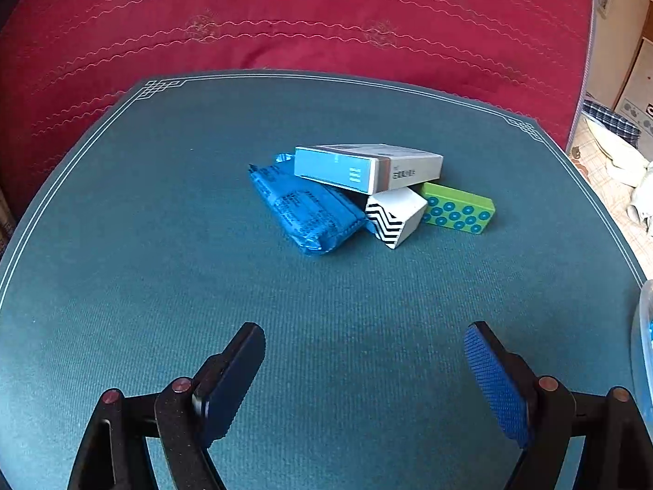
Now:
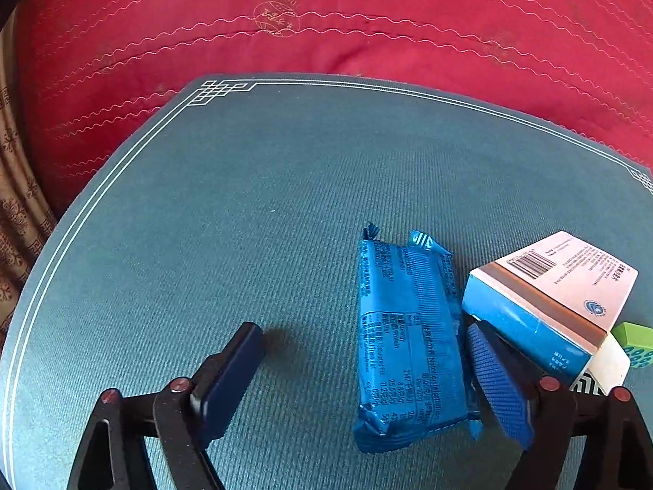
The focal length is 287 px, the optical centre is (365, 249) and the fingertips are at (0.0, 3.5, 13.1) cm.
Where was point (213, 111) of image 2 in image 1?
[155, 102]
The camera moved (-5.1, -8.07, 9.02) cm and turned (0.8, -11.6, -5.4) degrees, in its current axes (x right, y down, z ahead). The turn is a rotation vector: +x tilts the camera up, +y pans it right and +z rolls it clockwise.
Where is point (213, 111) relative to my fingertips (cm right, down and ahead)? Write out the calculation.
Same point in image 1: (155, 102)
Lens distortion: too large to triangulate
Depth by eye ≈ 24.4 cm
Right of the camera ≈ -15.9 cm
Down from the camera ≈ -14.4 cm
From the fingertips = (right, down, depth) - fingertips = (-15.9, -14.4, 24.4) - (0.0, 3.5, 13.1) = (-15.9, -17.9, 11.3) cm
Would closing now pinch that exact spot? no
